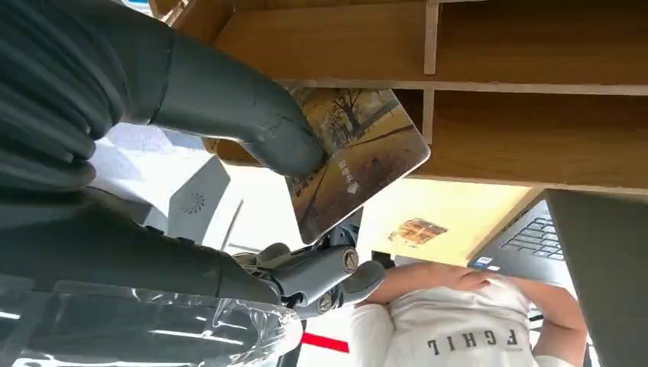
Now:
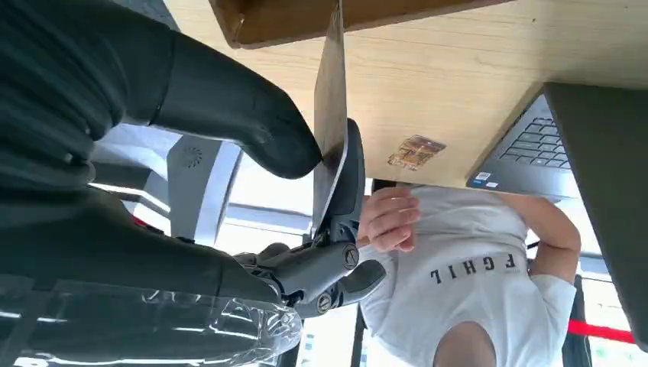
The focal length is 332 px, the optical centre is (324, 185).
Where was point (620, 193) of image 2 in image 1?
[627, 324]
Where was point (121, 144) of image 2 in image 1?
[125, 181]
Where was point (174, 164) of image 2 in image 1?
[176, 207]
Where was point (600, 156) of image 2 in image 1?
[603, 277]
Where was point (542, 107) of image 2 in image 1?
[543, 209]
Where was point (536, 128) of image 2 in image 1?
[537, 226]
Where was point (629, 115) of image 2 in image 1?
[630, 232]
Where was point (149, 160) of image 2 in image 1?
[152, 196]
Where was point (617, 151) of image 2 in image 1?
[620, 272]
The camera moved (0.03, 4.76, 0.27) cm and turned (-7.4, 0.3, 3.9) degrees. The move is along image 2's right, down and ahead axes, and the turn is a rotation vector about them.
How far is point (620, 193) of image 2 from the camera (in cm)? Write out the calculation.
In image 1: (627, 324)
Lens distortion: small
Corrected for the turn = (627, 324) rotated by (7.4, -0.3, -3.9) degrees = (619, 256)
Parallax in y = 256 - 193 = 63 px
Pixels from centre = 256 - 185 = 71 px
Depth = (focal length * move down - pixels from centre * move ahead) / parallax = (332 * 4.76 - 71 * 0.27) / 63 = (1580.32 - 19.17) / 63 = 1561.15 / 63 = 24.8 cm
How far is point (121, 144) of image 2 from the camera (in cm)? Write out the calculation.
In image 1: (125, 181)
Lens distortion: small
Corrected for the turn = (125, 181) rotated by (7.4, -0.3, -3.9) degrees = (120, 152)
Parallax in y = 152 - 144 = 8 px, too small to triangulate
Depth ≈ 266.5 cm
